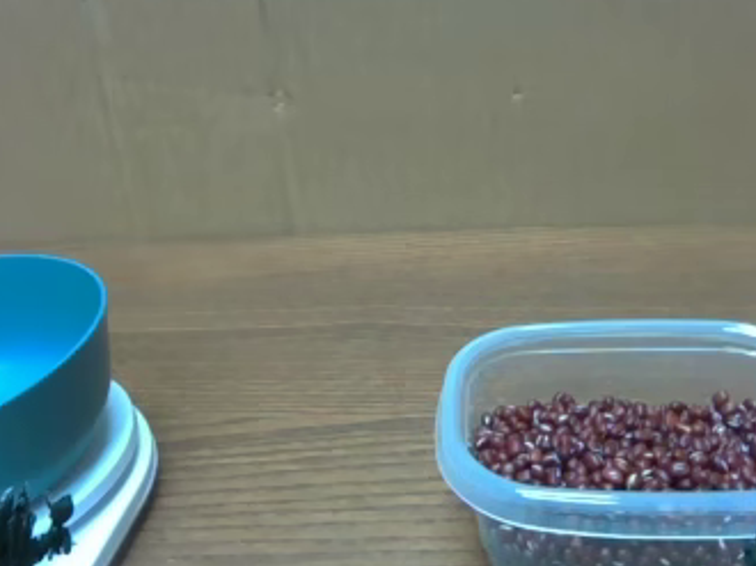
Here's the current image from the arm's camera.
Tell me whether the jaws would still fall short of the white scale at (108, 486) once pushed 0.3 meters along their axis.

no

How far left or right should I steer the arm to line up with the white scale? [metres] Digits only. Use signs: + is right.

-0.130

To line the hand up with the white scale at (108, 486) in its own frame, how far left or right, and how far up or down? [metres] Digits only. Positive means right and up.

-0.130, -0.156

